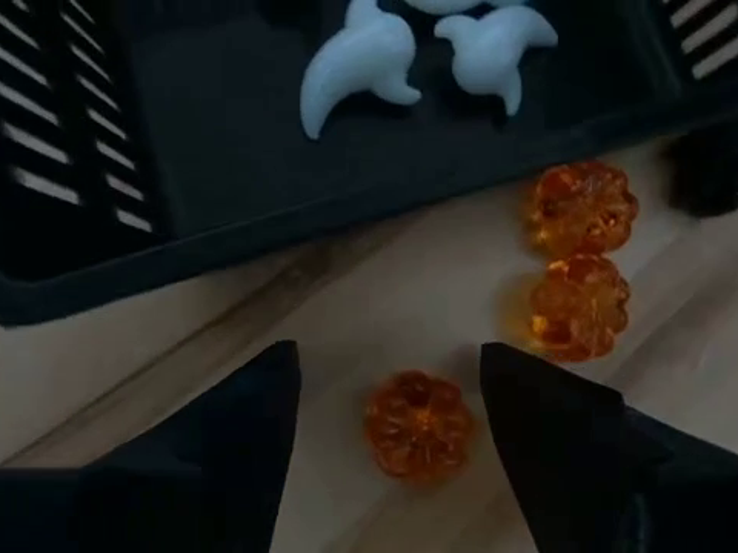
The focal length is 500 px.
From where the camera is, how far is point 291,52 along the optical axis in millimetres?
112

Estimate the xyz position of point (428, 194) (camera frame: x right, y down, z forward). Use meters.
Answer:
(0.007, -0.009, 0.057)

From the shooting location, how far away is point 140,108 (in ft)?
0.35

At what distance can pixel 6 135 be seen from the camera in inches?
2.42

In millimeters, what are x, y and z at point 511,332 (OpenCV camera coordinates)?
(32, 13, 114)

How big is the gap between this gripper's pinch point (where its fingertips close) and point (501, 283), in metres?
0.03

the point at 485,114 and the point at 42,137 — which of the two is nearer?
the point at 42,137

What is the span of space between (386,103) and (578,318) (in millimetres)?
63

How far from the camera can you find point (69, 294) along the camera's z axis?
2.01 inches

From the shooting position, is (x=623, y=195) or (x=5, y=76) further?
(x=623, y=195)

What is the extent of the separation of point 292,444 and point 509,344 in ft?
0.17

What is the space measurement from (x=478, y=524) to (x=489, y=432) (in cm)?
2.0

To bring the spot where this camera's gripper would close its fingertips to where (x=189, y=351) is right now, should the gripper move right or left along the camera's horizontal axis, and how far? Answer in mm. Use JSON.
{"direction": "left", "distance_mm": 45}

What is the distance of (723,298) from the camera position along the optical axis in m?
0.12

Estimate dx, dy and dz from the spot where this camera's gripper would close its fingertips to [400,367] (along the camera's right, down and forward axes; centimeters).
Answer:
(0.0, 0.0, 0.1)

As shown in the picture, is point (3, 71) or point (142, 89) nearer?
point (3, 71)

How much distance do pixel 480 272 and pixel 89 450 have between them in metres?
0.09

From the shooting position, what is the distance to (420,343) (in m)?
0.11

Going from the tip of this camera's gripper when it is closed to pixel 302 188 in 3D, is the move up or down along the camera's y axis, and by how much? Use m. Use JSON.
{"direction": "up", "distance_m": 0.039}

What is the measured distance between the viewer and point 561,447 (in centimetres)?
7.6

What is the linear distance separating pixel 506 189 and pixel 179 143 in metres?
0.07

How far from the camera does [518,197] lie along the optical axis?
11.9cm

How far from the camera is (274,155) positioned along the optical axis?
0.11m

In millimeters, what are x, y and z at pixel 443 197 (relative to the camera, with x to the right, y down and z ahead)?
(9, -9, 58)
